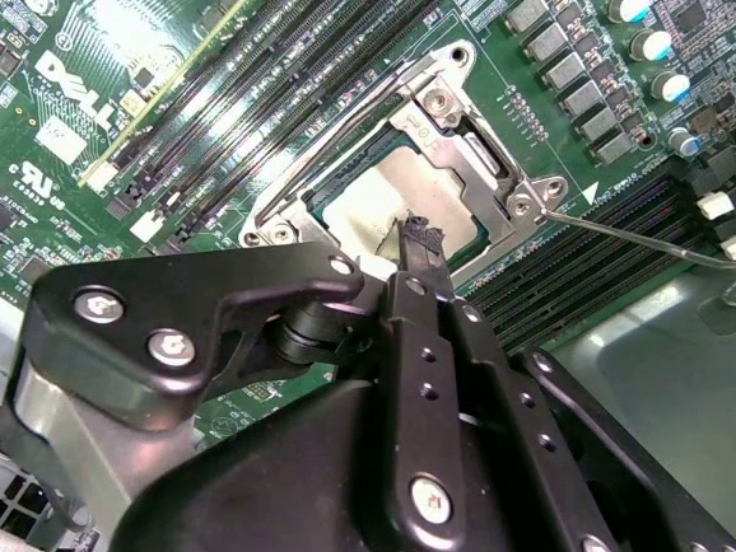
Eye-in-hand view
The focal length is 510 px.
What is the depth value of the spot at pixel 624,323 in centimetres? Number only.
20.0

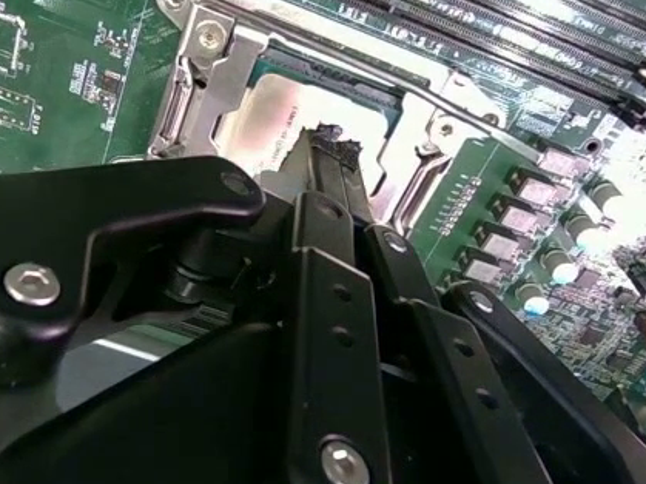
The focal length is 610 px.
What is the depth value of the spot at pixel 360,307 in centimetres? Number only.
9.4

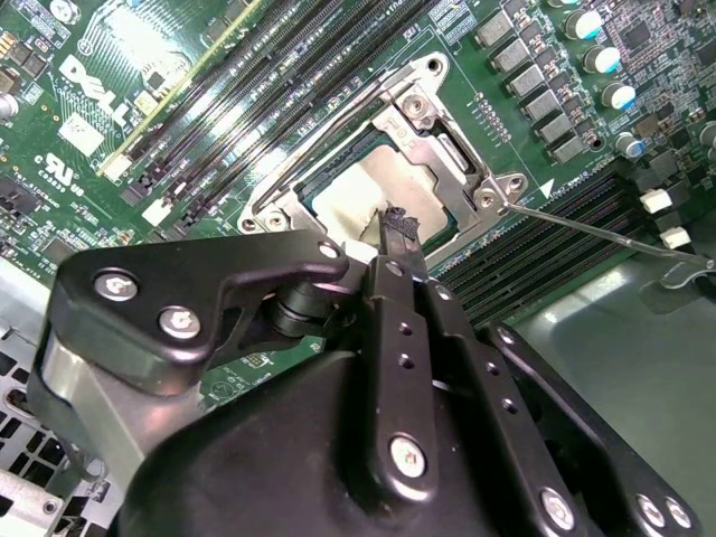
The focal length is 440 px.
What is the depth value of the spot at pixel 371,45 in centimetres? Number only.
14.8

